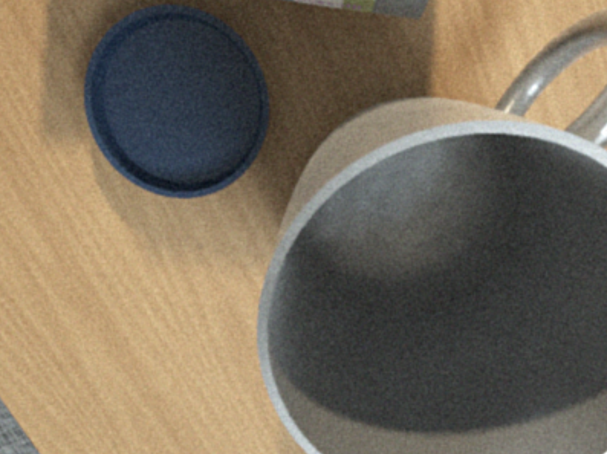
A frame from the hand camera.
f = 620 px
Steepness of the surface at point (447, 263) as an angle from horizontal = 0 deg
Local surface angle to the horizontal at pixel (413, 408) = 89 deg
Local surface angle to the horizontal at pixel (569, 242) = 88 deg
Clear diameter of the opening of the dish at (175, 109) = 0.063 m
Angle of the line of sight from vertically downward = 16 deg
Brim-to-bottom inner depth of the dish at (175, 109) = 0.008 m
